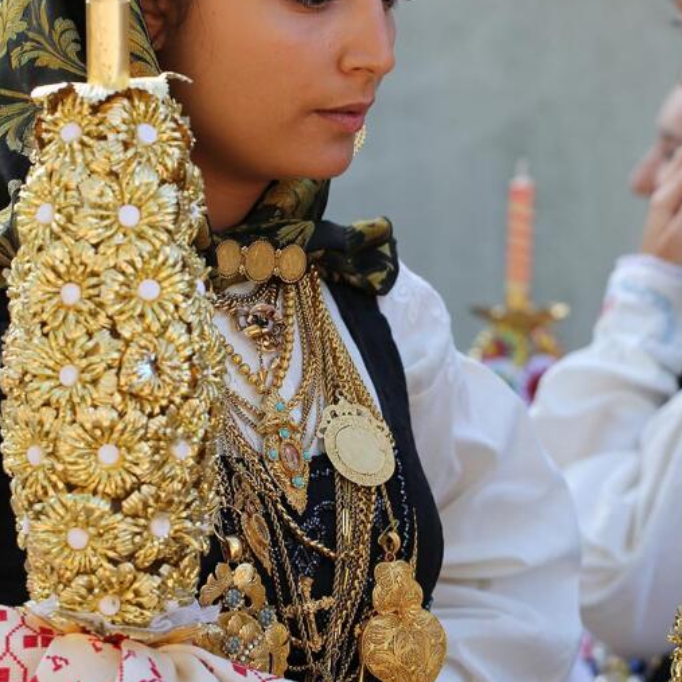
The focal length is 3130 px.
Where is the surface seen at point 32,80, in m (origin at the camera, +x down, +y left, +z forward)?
(-0.20, 0.23, 2.37)

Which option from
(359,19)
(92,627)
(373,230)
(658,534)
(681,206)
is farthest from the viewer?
(681,206)

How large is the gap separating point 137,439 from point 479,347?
3.90 m

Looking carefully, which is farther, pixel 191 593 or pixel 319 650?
pixel 319 650

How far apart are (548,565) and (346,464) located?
1.94 ft

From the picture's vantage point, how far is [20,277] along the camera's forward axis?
75.8 inches

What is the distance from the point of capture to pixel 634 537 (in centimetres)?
393

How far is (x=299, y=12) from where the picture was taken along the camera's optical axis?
246cm

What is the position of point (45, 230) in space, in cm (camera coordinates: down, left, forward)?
(-7, 18, 190)

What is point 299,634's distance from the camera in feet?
8.13

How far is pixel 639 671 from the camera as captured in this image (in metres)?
4.63

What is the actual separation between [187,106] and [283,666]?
0.47m

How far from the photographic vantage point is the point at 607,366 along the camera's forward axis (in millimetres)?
4286

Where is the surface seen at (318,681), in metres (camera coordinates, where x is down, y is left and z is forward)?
(0.27, 0.02, 2.51)

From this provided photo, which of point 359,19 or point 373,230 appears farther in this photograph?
point 373,230

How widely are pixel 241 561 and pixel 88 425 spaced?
597 mm

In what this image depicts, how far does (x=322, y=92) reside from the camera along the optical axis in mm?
2479

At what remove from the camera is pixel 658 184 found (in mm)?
4757

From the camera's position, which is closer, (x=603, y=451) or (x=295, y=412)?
(x=295, y=412)

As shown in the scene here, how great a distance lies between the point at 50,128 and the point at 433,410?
42.7 inches

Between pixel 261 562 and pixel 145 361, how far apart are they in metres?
0.62

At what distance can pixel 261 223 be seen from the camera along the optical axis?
269 cm

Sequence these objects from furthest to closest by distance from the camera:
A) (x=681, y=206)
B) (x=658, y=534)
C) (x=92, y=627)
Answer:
(x=681, y=206), (x=658, y=534), (x=92, y=627)
